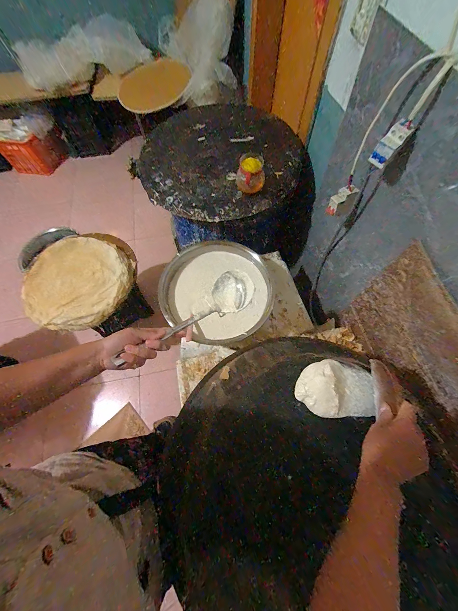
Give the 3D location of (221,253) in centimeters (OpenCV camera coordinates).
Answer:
(-2.6, -19.0, 86.3)

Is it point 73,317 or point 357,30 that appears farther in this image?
point 73,317

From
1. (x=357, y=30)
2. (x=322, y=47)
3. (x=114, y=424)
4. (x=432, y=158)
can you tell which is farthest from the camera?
(x=114, y=424)

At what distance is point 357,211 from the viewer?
71.1 cm

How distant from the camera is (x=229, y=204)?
0.828 meters

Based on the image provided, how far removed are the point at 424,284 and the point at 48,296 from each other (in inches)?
51.47

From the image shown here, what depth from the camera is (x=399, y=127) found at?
1.514ft

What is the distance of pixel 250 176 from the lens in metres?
0.786

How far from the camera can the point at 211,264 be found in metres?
0.869

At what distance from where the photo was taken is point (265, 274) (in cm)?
89.8

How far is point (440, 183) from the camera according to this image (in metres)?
0.452

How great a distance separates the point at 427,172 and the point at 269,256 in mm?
585

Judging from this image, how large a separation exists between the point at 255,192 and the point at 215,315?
0.455 meters

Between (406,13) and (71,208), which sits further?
(71,208)

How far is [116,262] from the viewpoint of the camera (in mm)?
1060

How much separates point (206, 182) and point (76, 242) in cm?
71.9

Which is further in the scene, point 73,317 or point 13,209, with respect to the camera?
point 13,209

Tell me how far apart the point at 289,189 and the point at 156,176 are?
496mm

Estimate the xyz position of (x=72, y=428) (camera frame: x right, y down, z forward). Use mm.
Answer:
(-803, 630, 1208)

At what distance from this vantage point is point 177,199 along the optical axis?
2.745ft

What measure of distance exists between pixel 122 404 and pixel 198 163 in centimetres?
123.4

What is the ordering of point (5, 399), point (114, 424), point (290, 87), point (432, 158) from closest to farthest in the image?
point (5, 399), point (432, 158), point (290, 87), point (114, 424)

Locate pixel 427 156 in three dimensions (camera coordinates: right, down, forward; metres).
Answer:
(0.390, -0.292, 0.462)
